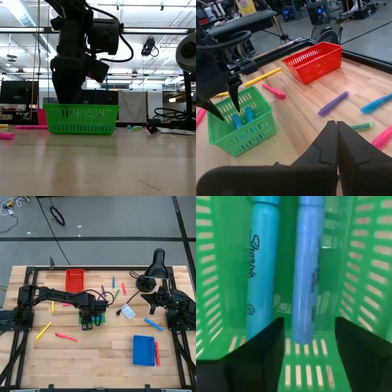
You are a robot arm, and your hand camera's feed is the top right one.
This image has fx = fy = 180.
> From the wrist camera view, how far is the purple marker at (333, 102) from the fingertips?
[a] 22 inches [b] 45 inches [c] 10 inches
[c] 10 inches
